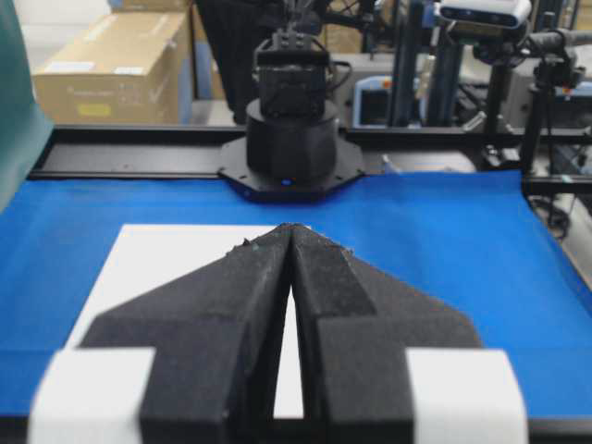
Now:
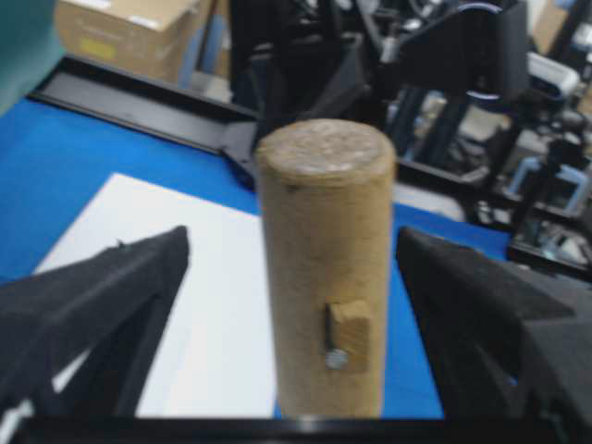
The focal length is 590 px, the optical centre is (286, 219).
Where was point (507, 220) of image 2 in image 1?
[516, 156]
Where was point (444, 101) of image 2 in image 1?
[433, 57]
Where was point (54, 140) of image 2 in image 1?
[62, 210]
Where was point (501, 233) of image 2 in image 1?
[514, 171]
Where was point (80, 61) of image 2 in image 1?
[70, 129]
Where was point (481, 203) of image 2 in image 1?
[488, 147]
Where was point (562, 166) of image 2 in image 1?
[555, 88]
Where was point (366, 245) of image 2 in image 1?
moved
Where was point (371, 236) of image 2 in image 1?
moved
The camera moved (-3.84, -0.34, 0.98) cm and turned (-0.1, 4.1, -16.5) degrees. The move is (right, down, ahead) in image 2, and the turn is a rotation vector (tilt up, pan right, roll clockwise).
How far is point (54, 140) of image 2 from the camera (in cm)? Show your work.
In image 1: (62, 210)
Lens distortion: small
Without the rotation = (62, 210) rotated by (0.1, -4.1, 16.5) degrees = (25, 137)
Shift in x = 25 - 54 = -29 px
Pixels from centre = 25 - 286 = -261 px
Depth = (focal length · move right - pixels from centre · move ahead) / shift = (590 · (-3.84) - (-261) · 0.98) / (-29) = (-2265.6 - (-255.78)) / (-29) = -2009.82 / (-29) = 69.3 cm
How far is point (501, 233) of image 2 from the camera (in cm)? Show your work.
In image 1: (514, 171)
Lens distortion: small
Without the rotation = (514, 171) rotated by (0.1, -4.1, 16.5) degrees = (471, 230)
Shift in x = 471 - 501 = -30 px
Pixels from centre = 471 - 286 = 185 px
Depth = (focal length · move right - pixels from centre · move ahead) / shift = (590 · (-3.84) - 185 · 0.98) / (-30) = (-2265.6 - 181.3) / (-30) = -2446.9 / (-30) = 81.6 cm
